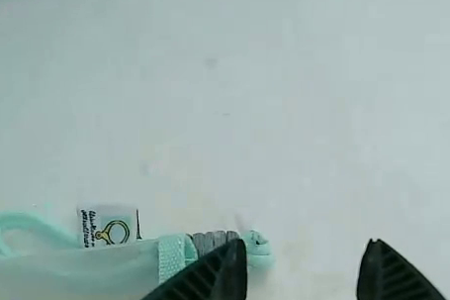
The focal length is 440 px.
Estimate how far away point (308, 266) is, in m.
0.21
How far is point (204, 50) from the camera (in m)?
0.29
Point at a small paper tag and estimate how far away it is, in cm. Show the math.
Pixel: (106, 226)
Edge pixels: (79, 227), (138, 223)
Apparent span = √((138 - 79)² + (227 - 223)²) = 59 px
Actual span ≈ 3.1 cm
Depth = focal length × actual span / apparent span = 440 × 3.1 / 59 = 23.1 cm
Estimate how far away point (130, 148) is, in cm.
25.5
